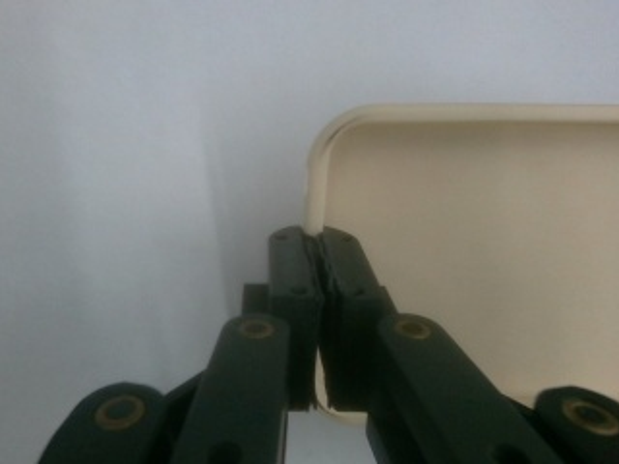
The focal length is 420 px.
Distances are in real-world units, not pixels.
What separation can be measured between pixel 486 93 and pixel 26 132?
177mm

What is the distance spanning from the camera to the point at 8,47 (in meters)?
0.12

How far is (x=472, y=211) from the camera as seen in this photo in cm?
9.5

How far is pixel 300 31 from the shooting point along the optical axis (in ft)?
0.51

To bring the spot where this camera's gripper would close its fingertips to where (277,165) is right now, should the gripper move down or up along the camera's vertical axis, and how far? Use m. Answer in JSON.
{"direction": "up", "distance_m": 0.030}

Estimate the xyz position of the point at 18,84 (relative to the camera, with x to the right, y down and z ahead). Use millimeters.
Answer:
(-88, -45, 118)

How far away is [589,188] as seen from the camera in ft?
0.33

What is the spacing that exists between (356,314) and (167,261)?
0.08 metres

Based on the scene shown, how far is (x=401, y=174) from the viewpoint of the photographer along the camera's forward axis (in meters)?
0.09

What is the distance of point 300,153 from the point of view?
15.2 centimetres

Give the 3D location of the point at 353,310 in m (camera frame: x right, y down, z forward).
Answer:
(0.007, 0.013, 0.070)

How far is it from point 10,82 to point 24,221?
0.139 feet

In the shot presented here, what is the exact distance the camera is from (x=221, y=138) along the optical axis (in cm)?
14.1

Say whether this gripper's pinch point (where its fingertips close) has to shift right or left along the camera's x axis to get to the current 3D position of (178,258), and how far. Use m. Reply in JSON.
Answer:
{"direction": "left", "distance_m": 0.040}

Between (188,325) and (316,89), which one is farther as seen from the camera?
(316,89)

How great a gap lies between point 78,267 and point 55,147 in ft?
0.12

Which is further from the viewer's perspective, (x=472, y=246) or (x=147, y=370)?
(x=147, y=370)

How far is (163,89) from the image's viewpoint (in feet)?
0.44

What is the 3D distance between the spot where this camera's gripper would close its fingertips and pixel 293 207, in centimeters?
3.9

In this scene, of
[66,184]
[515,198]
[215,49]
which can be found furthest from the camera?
[215,49]

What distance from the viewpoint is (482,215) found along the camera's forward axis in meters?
0.10

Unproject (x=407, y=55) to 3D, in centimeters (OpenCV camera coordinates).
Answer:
(3.9, -7.1, 17.4)

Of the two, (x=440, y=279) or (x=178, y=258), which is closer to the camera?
(x=440, y=279)

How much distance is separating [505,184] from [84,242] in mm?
115

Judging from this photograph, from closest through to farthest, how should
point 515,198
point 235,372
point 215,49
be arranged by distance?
point 235,372 < point 515,198 < point 215,49

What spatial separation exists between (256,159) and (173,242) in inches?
1.59

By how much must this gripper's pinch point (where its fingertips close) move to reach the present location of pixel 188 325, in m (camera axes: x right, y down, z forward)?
(-0.037, 0.024, 0.019)
